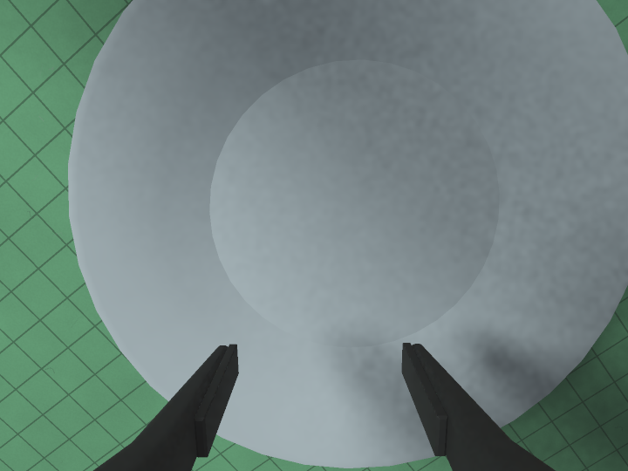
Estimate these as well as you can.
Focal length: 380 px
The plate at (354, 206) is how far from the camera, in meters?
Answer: I'd say 0.146m.
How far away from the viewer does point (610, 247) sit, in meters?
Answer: 0.135m from the camera.
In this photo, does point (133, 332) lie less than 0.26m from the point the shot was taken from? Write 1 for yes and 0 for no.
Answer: 1
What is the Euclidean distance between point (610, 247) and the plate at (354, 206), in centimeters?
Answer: About 9.1cm, straight-line.
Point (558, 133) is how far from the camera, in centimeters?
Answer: Point (558, 133) sits about 13.3cm away.
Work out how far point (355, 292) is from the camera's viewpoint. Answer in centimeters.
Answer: 15.4cm or so.
